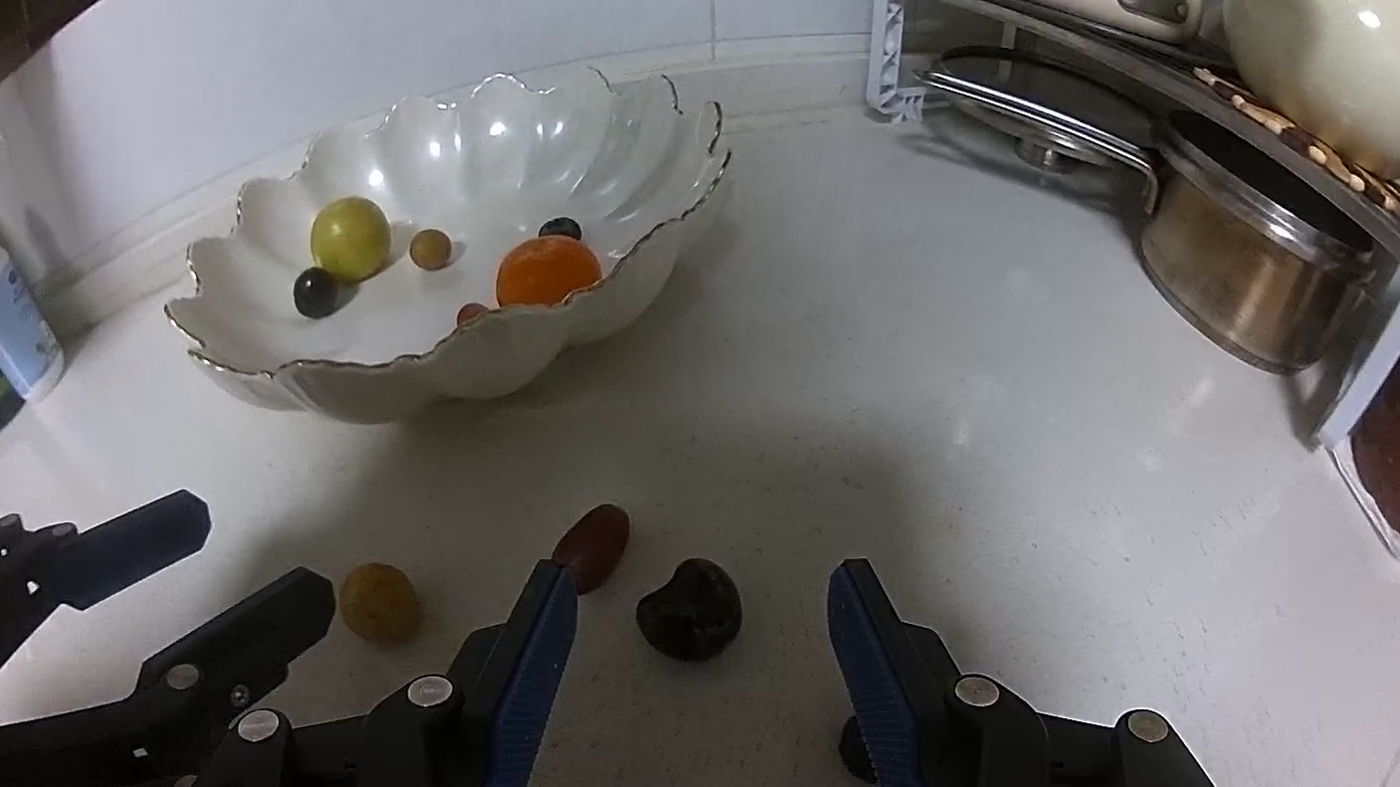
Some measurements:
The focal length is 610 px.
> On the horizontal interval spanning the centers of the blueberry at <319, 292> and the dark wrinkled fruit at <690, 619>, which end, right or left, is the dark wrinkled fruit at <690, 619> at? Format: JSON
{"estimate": "right"}
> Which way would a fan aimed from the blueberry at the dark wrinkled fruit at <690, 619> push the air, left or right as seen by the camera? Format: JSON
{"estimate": "right"}
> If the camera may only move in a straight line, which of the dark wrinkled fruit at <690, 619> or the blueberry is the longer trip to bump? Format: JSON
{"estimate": "the blueberry"}
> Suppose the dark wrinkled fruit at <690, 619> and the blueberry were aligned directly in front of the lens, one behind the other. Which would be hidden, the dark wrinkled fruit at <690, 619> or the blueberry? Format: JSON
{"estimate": "the blueberry"}
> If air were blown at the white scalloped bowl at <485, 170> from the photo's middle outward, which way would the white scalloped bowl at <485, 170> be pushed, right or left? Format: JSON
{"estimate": "left"}
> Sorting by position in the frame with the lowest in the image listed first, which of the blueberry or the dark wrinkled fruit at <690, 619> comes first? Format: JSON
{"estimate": "the dark wrinkled fruit"}
